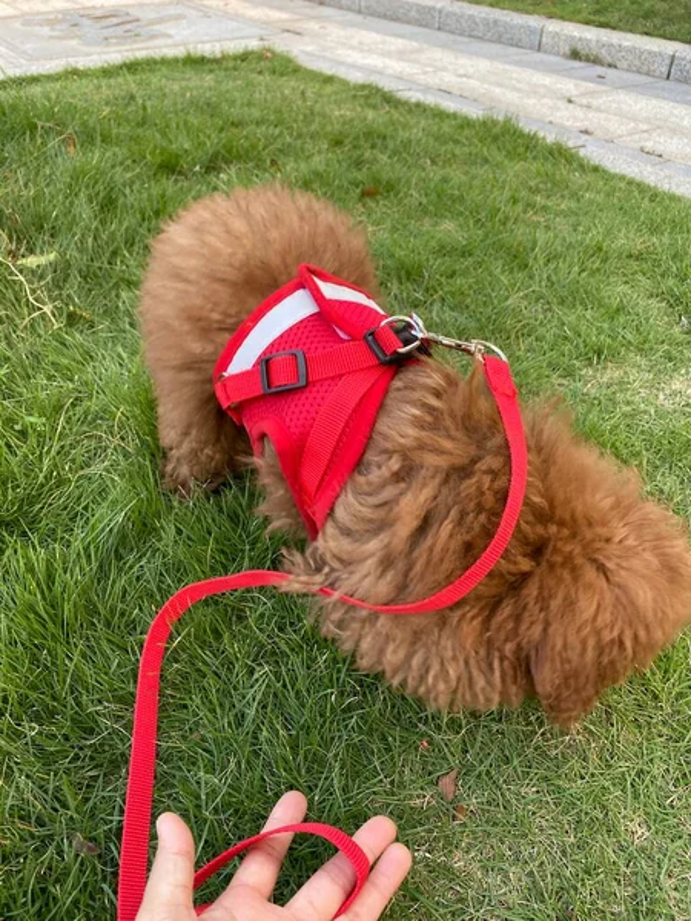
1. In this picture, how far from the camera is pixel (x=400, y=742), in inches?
31.7 in.
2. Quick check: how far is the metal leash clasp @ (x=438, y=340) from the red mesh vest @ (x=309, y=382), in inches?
3.6 in.
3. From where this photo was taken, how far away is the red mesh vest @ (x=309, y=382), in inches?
30.1 in.
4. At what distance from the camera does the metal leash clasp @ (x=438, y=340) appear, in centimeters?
77.1 cm.
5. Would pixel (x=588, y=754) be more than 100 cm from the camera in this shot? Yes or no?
No.
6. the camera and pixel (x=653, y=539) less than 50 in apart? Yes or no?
Yes.
